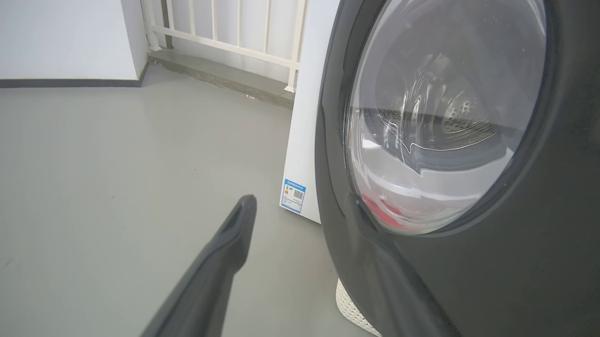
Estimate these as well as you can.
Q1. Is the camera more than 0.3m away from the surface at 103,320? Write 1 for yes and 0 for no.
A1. 1

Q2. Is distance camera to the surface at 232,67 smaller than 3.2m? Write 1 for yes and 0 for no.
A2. 1

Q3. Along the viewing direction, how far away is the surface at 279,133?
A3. Seen from the camera, the surface at 279,133 lies at a depth of 1.138m.

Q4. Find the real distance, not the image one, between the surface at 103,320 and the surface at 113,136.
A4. A string stretched from the surface at 103,320 to the surface at 113,136 would measure 0.733m.

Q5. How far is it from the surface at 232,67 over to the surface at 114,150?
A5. The Euclidean distance from the surface at 232,67 to the surface at 114,150 measures 0.857m.

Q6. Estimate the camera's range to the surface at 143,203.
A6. The estimated depth of the surface at 143,203 from the camera is 0.656m.

